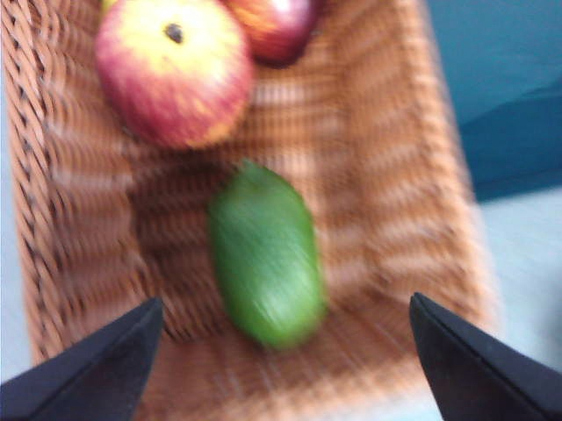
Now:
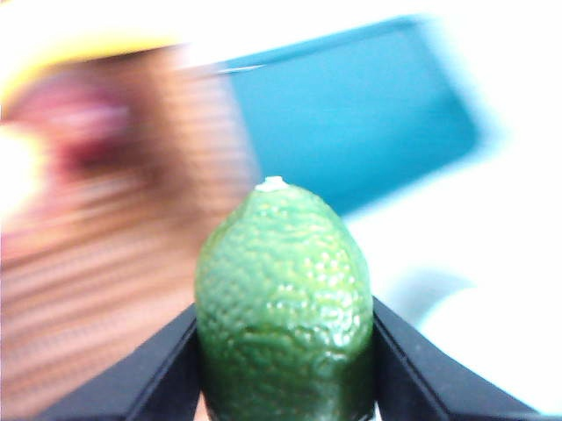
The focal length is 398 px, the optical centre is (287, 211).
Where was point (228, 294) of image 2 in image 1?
moved
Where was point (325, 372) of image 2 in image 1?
out of view
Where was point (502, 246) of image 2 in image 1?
out of view
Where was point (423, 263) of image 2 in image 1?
out of view
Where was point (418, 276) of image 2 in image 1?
out of view
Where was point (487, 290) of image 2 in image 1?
out of view
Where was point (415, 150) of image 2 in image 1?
out of view
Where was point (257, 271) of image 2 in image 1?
moved
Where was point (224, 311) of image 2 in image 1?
moved
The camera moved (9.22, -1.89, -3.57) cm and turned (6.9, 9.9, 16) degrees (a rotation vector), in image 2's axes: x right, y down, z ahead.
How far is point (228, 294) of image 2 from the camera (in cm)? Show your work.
Same point in image 1: it moved, so can't triangulate
Depth ≈ 9.1 cm
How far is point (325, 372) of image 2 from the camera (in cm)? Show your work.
Same point in image 1: out of view, so can't triangulate
Depth ≈ 8.5 cm
